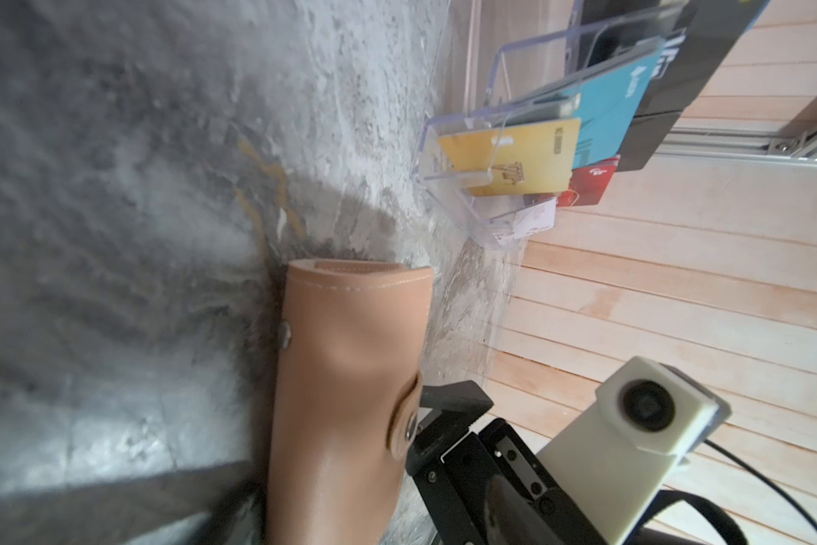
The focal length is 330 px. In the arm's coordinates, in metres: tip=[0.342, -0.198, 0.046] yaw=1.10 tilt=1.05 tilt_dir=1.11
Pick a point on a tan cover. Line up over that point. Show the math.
Tan cover: pixel (335, 499)
Spot straight below the gripper: (352, 489)
Gap right in the picture ≈ -0.007 m
Gap up in the picture ≈ 0.003 m
Picture right, in the arm's axes = (cos(yaw), sin(yaw)) = (cos(1.10), sin(1.10)) = (0.454, 0.891)
Picture up, in the arm's axes = (-sin(yaw), cos(yaw)) = (-0.891, 0.454)
Move = gap right * picture right + gap up * picture up = -0.007 * (0.454, 0.891) + 0.003 * (-0.891, 0.454) = (-0.006, -0.005) m
Target = tip + move = (0.342, -0.198) + (-0.006, -0.005) = (0.336, -0.203) m
Length of the move = sqrt((-0.006)^2 + (-0.005)^2) = 0.008 m
Already lined up (within 0.02 m)? 0.008 < 0.02, so yes
